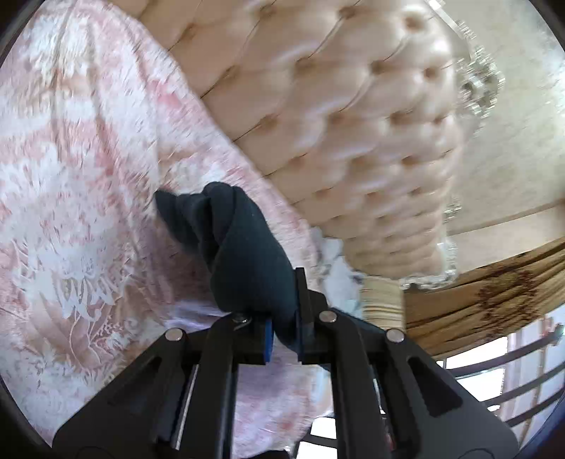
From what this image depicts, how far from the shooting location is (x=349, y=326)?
0.074 m

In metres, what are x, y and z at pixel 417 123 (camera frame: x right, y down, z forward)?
(0.356, -0.273, 0.451)

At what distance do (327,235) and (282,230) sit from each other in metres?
0.278

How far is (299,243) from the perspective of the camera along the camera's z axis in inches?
25.49

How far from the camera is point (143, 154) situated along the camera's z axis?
239 mm

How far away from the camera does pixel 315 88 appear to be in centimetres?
40.9

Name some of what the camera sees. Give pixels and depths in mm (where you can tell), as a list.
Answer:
- pink floral bedspread (78,198)
- dark navy garment (240,244): 91 mm

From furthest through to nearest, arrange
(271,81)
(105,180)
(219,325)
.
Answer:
(271,81)
(105,180)
(219,325)

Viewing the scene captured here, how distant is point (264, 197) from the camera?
1.742 ft

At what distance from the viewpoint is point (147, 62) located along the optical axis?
247mm

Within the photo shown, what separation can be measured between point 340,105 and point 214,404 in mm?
529

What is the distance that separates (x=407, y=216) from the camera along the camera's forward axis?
731 millimetres

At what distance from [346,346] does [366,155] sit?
55.3cm

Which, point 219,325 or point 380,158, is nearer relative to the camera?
point 219,325

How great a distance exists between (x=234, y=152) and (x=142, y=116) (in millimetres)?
245

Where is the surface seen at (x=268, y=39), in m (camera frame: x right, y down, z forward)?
(-0.030, -0.384, 0.326)

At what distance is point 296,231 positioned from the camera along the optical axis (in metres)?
0.642

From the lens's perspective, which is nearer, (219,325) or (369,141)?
(219,325)
